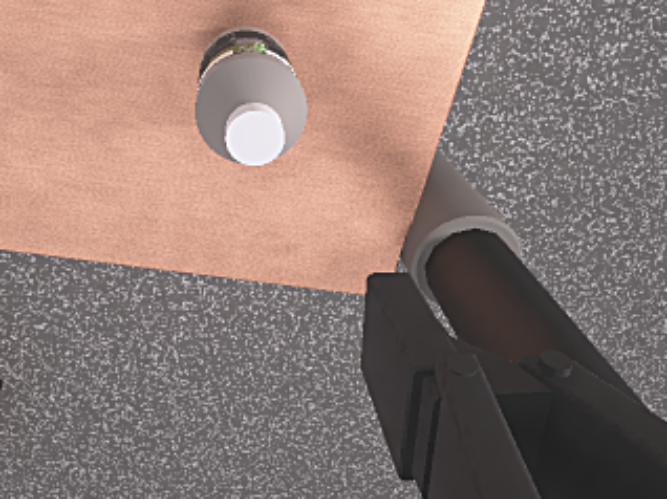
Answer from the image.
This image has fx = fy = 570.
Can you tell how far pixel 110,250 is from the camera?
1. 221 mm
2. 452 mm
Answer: 2
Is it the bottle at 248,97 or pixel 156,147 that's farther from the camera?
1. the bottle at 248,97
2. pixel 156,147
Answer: 2
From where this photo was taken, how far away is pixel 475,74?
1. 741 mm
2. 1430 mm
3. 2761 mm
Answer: 2
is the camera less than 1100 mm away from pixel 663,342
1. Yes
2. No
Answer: 2
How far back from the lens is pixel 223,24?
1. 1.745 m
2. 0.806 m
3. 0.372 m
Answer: 3
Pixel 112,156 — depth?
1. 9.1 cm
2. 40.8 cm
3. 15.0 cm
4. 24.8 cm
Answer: 2
